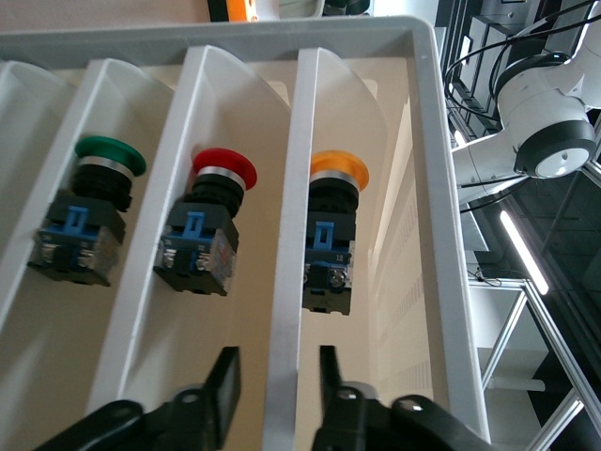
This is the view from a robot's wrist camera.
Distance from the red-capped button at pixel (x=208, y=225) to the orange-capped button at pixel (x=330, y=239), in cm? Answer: 5.9 cm
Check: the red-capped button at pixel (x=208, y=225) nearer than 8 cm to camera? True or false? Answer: False
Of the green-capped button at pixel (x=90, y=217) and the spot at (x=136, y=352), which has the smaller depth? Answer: The spot at (x=136, y=352)
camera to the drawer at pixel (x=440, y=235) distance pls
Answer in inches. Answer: 5.8 in
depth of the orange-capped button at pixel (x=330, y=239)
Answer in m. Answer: 0.164 m
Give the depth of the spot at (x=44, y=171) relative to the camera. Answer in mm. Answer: 189 mm
